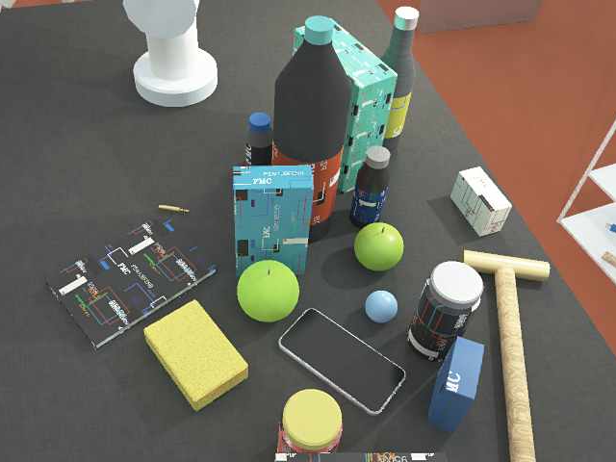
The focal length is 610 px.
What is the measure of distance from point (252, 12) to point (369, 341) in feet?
2.526

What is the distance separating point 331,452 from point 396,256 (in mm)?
284

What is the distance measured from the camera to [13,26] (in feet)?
3.733

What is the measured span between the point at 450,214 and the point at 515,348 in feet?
0.780

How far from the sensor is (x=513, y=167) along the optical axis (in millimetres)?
2087

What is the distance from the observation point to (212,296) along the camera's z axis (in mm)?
774

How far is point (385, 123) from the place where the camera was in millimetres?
846

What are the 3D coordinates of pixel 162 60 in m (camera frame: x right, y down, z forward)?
(-0.237, -0.277, 0.974)

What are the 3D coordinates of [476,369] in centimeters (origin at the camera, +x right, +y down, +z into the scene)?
(17.4, 14.3, 63.8)

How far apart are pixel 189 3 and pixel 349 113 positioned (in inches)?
11.78

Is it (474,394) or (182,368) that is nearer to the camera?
(474,394)

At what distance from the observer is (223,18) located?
1200 mm

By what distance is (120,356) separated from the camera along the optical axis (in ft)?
2.328

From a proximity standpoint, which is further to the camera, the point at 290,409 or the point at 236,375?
the point at 236,375

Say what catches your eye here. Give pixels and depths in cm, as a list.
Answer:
- jar [310,423]: 57.1 cm
- bottle [371,188]: 80.3 cm
- ball [381,306]: 74.0 cm

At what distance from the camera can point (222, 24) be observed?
1.187m

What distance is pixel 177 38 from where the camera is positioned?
3.109ft

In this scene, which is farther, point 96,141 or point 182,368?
point 96,141
